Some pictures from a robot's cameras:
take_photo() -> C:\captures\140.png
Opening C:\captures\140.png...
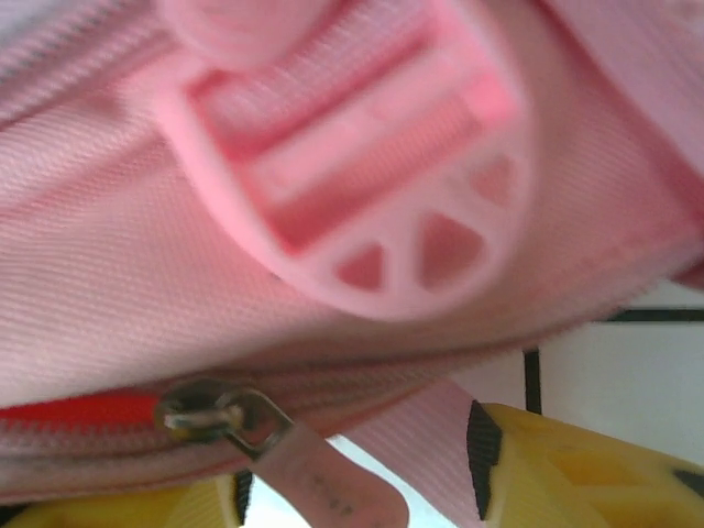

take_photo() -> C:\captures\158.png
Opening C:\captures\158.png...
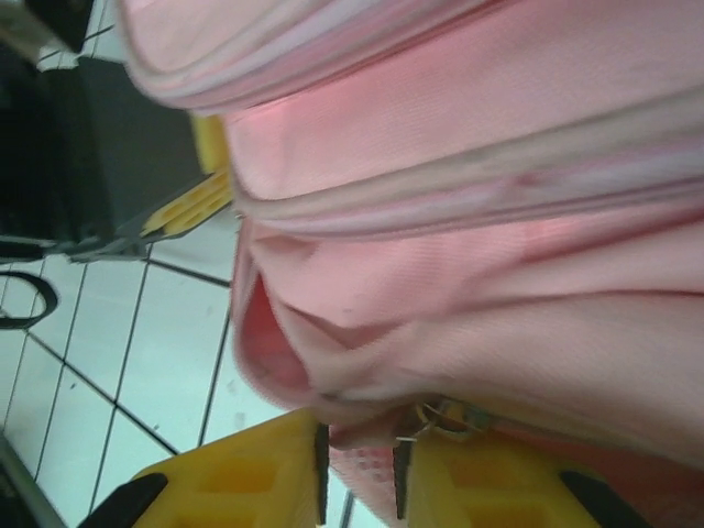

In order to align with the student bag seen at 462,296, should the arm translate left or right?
right

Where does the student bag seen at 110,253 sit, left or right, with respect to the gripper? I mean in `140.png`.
left

